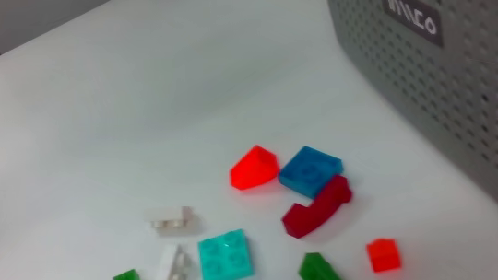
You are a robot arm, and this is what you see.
Is the width of the blue block seen at (310, 170) above 7 cm? Write 1 for yes and 0 for no. 0
please estimate depth for the blue block seen at (310, 170) Around 37.9 cm
What's the length of the vector from the bright red block seen at (384, 253) to the blue block seen at (310, 170)? Around 8.5 cm
